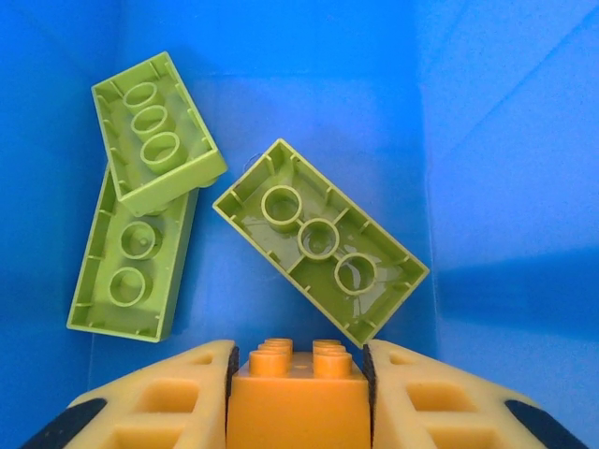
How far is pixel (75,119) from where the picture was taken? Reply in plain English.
The camera is 12.3 cm from pixel (75,119).
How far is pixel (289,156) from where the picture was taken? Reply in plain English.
The camera is 12.2 cm from pixel (289,156).
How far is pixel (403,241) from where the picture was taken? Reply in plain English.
The camera is 13.6 cm from pixel (403,241).
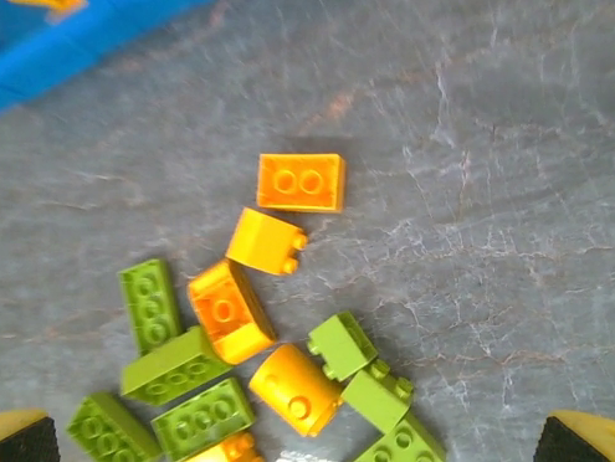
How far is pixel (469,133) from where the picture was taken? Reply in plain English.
The camera is 28.1 cm from pixel (469,133).
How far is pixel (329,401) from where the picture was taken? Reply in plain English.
The camera is 26.8 cm from pixel (329,401).
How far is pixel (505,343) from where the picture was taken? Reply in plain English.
The camera is 26.6 cm from pixel (505,343).
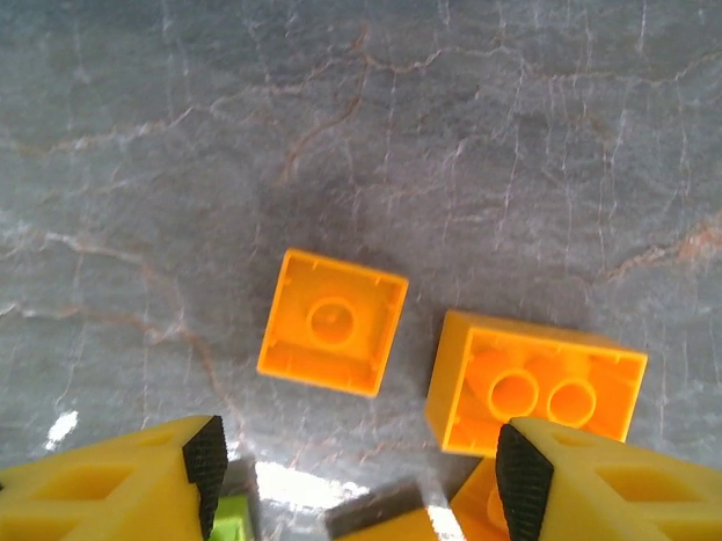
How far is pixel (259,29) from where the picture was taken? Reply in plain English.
The camera is 11.6 cm from pixel (259,29).
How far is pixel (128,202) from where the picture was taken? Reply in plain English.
The camera is 11.8 cm from pixel (128,202).
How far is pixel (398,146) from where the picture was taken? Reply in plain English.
The camera is 12.4 cm from pixel (398,146).
